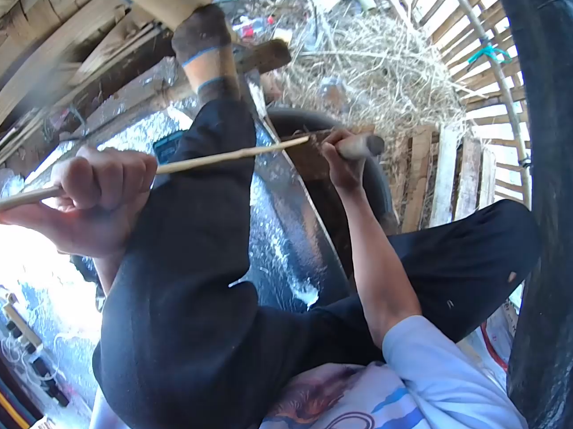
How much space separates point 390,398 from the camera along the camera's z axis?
0.224m

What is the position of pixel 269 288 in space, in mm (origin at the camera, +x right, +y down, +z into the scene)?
(-33, 150, 541)

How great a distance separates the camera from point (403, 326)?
0.310 m

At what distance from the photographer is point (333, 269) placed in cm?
54.0

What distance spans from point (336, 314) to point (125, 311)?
0.387 m

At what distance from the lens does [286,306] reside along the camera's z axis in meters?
0.549

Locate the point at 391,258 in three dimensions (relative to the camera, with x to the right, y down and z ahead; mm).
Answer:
(158, 66, 387)

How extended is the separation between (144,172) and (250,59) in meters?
0.391

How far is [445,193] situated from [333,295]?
506mm

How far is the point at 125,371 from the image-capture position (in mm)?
110

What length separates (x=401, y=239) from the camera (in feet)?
1.755

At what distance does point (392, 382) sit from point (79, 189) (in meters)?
0.337

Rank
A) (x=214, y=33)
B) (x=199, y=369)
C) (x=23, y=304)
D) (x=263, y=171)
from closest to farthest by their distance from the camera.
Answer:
(x=199, y=369), (x=214, y=33), (x=263, y=171), (x=23, y=304)

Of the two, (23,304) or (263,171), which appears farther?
(23,304)

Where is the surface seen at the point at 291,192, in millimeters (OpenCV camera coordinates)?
(9, -41, 505)

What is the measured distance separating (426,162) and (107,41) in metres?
0.862

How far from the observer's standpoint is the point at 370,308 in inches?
14.59

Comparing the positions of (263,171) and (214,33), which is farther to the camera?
(263,171)

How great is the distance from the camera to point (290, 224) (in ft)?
1.677

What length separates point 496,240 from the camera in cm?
28.5

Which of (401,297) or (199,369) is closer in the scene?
(199,369)

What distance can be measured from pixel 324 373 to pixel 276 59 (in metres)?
0.537

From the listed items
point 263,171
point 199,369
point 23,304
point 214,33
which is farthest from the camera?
point 23,304
